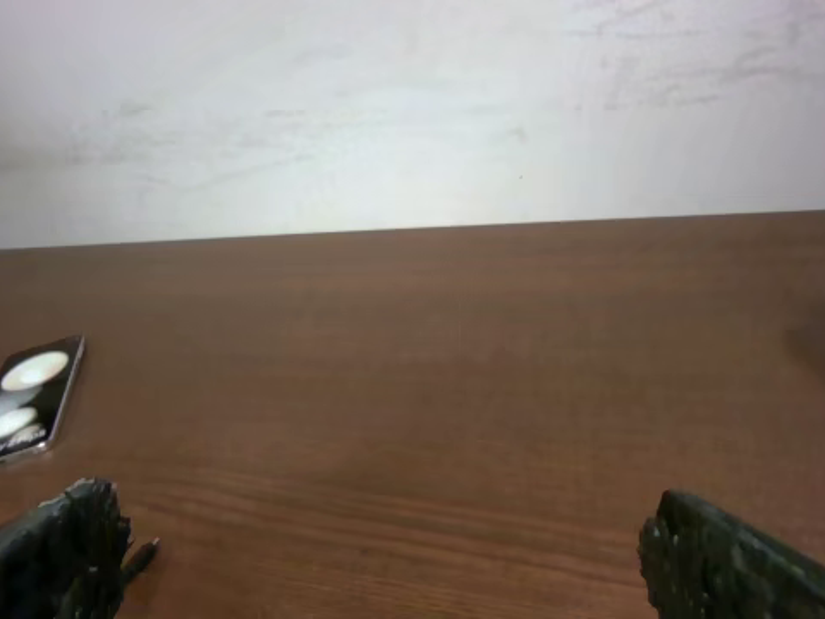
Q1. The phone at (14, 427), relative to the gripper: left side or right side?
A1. left

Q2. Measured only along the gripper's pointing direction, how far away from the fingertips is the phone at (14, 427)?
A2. around 274 mm

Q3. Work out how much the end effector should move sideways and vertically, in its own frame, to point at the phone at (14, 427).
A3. left: 290 mm and down: 188 mm

